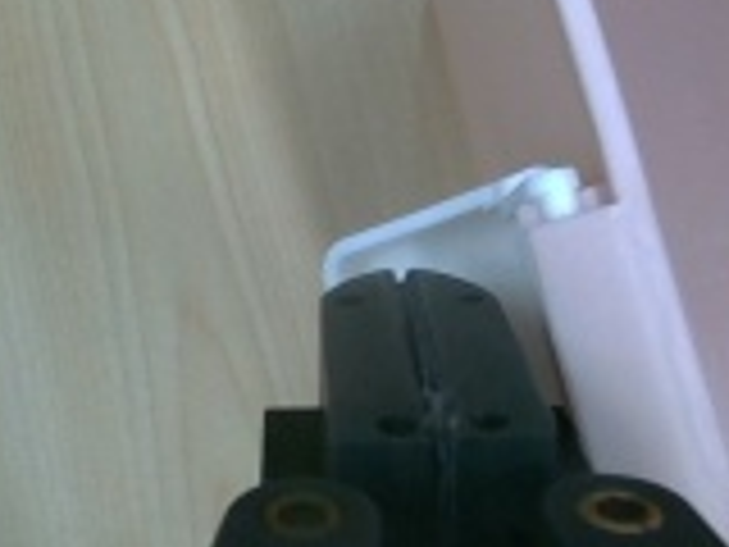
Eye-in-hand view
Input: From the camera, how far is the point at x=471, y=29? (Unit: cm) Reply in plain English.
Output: The point at x=471, y=29 has a depth from the camera of 18.1 cm.
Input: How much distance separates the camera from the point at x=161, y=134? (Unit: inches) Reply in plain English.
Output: In camera coordinates, the point at x=161, y=134 has a depth of 8.7 in.
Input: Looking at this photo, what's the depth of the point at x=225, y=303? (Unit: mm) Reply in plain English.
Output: The estimated depth of the point at x=225, y=303 from the camera is 215 mm.
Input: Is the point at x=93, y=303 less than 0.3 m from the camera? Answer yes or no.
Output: Yes.
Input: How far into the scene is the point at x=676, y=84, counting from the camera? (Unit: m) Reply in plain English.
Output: The estimated depth of the point at x=676, y=84 from the camera is 0.212 m.
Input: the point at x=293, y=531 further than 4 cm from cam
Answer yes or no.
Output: Yes.
